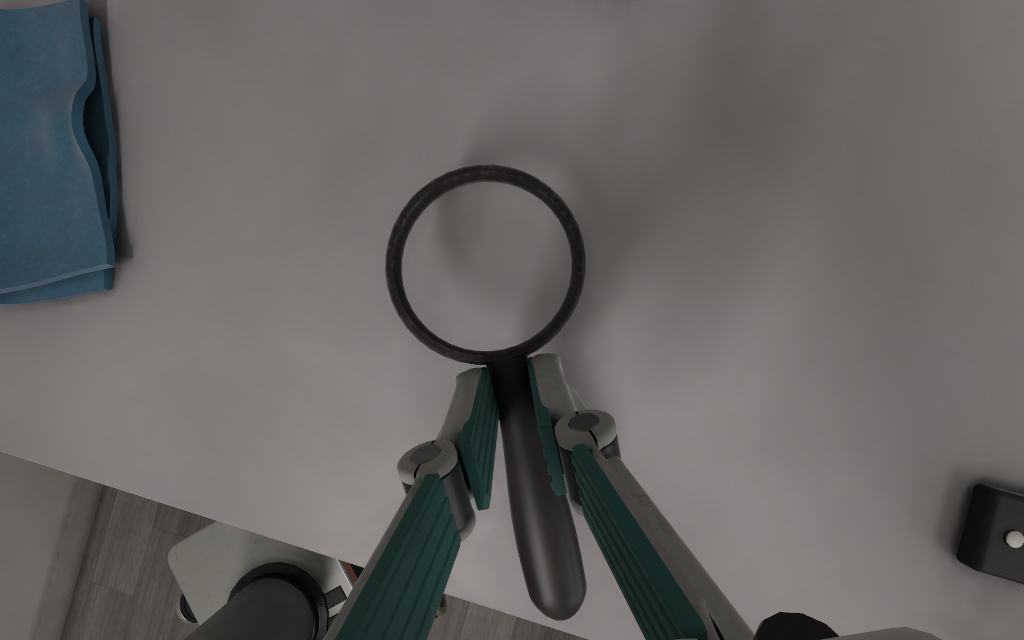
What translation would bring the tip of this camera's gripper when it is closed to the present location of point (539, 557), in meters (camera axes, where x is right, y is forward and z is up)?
(0.010, 0.004, -0.060)

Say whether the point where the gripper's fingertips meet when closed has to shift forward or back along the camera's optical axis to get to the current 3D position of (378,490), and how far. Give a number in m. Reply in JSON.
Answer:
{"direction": "forward", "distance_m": 0.069}

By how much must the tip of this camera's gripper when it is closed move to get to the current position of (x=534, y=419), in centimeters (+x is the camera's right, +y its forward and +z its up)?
(0.9, 1.0, -0.7)

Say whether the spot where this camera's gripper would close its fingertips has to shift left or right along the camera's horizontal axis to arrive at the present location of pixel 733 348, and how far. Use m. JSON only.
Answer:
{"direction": "right", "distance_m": 0.114}

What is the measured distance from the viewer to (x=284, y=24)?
0.823ft

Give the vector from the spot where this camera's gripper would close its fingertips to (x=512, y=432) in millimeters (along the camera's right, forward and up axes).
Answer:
(0, 9, -12)

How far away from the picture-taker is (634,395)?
23.1cm

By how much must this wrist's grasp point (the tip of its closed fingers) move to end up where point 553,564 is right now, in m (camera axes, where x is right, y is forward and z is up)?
(0.016, 0.004, -0.062)

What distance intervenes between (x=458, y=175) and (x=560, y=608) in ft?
0.58

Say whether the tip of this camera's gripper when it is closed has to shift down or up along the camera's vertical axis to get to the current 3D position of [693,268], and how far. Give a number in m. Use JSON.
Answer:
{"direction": "up", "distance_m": 0.060}

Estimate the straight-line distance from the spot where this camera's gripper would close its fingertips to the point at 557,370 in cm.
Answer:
2.3

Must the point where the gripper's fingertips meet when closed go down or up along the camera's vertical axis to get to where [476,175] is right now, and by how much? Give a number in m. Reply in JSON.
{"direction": "up", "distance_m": 0.094}

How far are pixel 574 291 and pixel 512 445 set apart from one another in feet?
0.22

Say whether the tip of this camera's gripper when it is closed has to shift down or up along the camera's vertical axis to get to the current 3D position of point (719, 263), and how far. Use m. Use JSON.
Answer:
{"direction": "up", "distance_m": 0.063}

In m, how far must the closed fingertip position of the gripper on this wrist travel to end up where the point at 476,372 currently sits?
0.02

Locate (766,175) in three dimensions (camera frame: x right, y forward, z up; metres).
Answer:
(0.132, 0.230, 0.075)

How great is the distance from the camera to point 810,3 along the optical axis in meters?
0.23

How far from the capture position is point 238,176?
250 millimetres

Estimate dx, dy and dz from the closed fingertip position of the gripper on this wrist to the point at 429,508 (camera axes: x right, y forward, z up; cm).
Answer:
(-2.0, -6.2, -1.2)
